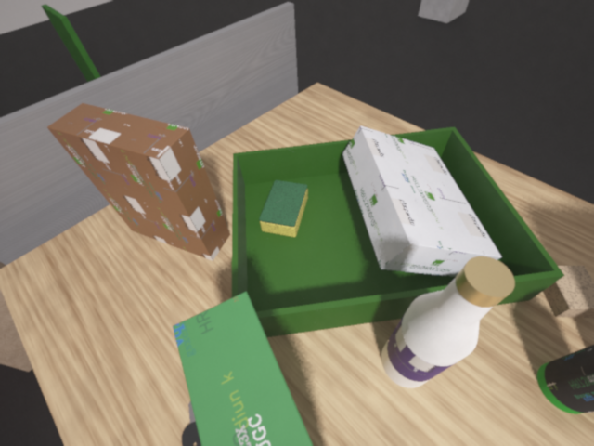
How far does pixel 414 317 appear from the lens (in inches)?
10.49

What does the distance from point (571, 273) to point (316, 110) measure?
1.865ft

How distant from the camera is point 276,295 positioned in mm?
440

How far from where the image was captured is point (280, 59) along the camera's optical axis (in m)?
0.789

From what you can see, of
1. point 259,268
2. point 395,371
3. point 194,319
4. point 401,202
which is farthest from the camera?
point 259,268

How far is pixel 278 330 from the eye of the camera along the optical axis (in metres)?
0.389

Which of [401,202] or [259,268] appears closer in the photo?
[401,202]

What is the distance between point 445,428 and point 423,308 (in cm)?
18.5

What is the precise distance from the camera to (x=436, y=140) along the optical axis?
21.78 inches

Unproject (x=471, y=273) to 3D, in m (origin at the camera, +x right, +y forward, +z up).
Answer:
(0.116, 0.199, -0.033)

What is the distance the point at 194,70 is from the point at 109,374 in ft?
1.893

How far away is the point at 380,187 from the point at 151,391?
393 mm

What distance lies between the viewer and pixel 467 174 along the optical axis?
0.512m

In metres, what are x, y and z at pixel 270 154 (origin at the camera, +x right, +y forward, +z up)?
(-0.047, 0.532, 0.120)

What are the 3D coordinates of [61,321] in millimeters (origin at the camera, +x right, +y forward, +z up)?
(-339, 435, -143)

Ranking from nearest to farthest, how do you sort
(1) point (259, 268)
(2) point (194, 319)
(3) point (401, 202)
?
1. (2) point (194, 319)
2. (3) point (401, 202)
3. (1) point (259, 268)

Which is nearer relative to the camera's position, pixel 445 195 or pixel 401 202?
pixel 401 202

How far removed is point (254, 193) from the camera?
566mm

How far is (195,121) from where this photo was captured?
0.707 meters

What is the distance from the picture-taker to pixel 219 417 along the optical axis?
18.2cm

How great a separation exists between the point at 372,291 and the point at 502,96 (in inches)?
86.32

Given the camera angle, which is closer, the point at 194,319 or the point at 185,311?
the point at 194,319

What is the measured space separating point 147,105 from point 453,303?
642mm
